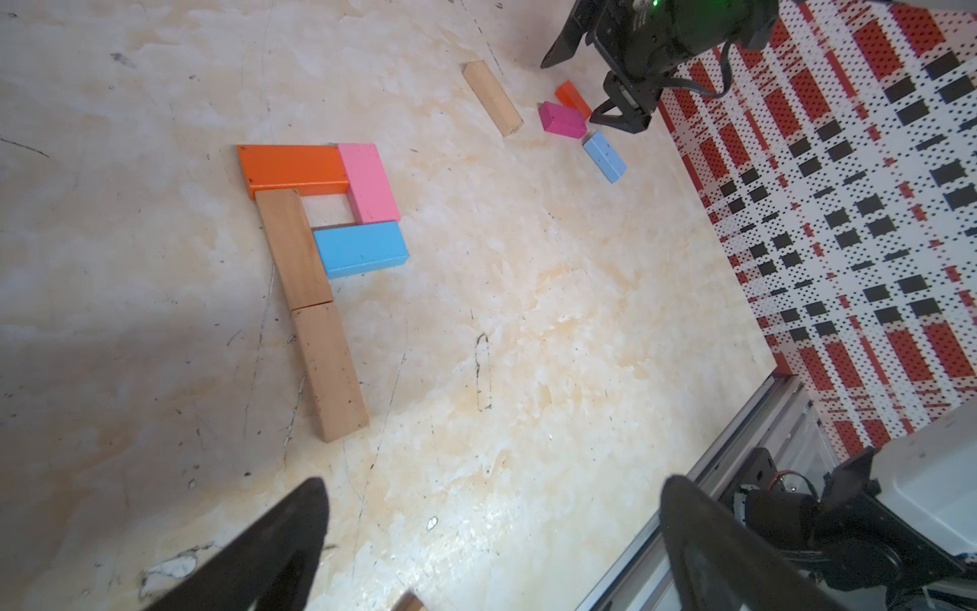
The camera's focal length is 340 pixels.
<question>How far above or below the gripper's pointing line does the long orange brick seen at (x=292, y=169) sit in the in-hand camera?
(A) 5.9 centimeters down
(B) 5.9 centimeters up</question>
<answer>B</answer>
<question>Please report the up or down distance, in the wrist camera image, between the gripper's pointing line and the light blue brick seen at (x=360, y=248). (in centimeters)</question>
<answer>1.3 centimeters up</answer>
<question>How far is the long orange brick seen at (x=292, y=169) laterally from where the fingertips are?
(A) 13.3 centimeters to the left
(B) 13.3 centimeters to the right</question>
<answer>A</answer>
<question>How far ahead, along the approach direction, is the long orange brick seen at (x=292, y=169) from the gripper fingers?
(A) 9.0 centimeters
(B) 34.9 centimeters
(C) 17.7 centimeters</question>
<answer>C</answer>
<question>How big a vertical shift, in the gripper's own frame, aims the gripper at the light pink brick seen at (x=369, y=183)?
(A) 4.7 centimeters down
(B) 4.7 centimeters up</question>
<answer>B</answer>
<question>How far does the light blue brick seen at (x=360, y=248) sit to either side of the jaws?
(A) 9.1 centimeters to the left
(B) 9.1 centimeters to the right</question>
<answer>A</answer>
<question>Approach-axis distance from fingertips to the light pink brick seen at (x=369, y=183), please.
(A) 20.0 centimeters
(B) 6.1 centimeters
(C) 36.3 centimeters
(D) 11.0 centimeters</question>
<answer>A</answer>
